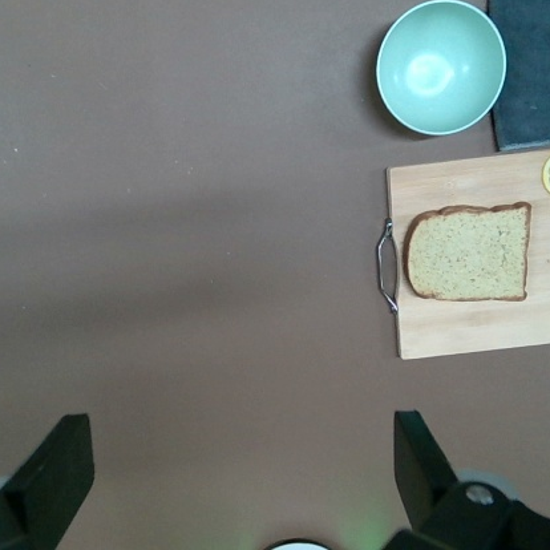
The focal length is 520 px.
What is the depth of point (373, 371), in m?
0.639
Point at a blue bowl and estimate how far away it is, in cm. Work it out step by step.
Location: (441, 55)
Opposite edges: (393, 114), (489, 19)
Span in the image = √((489 − 393)² + (114 − 19)²) = 135 px
True span ≈ 13.4 cm
Distance from the camera = focal length × true span / span in the image = 520 × 13.4 / 135 = 51.6 cm
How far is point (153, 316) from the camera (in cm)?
62.3
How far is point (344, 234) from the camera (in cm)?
60.7
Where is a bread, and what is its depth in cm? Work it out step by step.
Location: (465, 251)
Opposite edges: (405, 251), (526, 251)
Span in the image = 526 − 405 = 121 px
True span ≈ 14.5 cm
Distance from the camera = focal length × true span / span in the image = 520 × 14.5 / 121 = 62.3 cm
